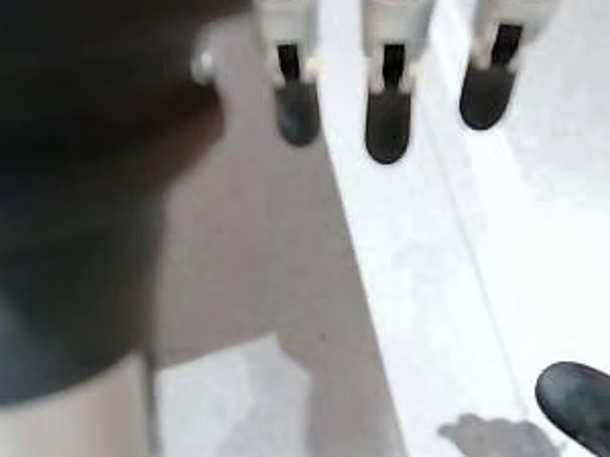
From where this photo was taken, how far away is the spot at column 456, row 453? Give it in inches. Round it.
24 in
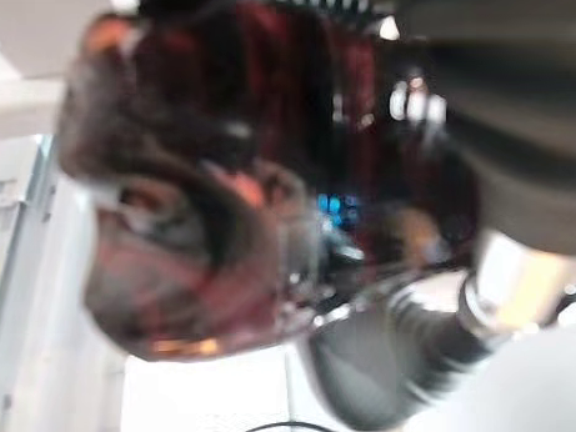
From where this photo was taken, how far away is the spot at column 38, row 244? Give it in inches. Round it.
11 in
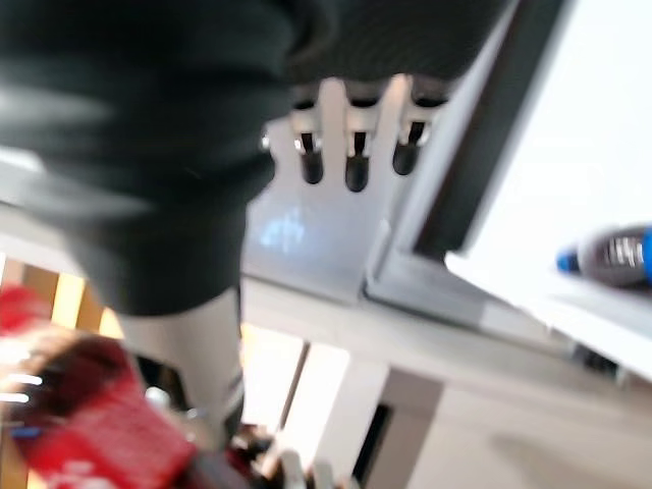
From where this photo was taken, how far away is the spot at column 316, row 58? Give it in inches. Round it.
3 in
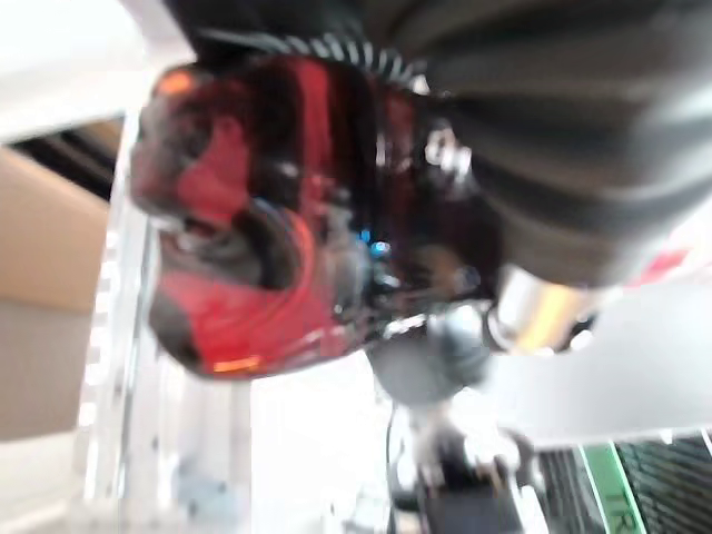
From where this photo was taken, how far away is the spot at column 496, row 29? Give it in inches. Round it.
2 in
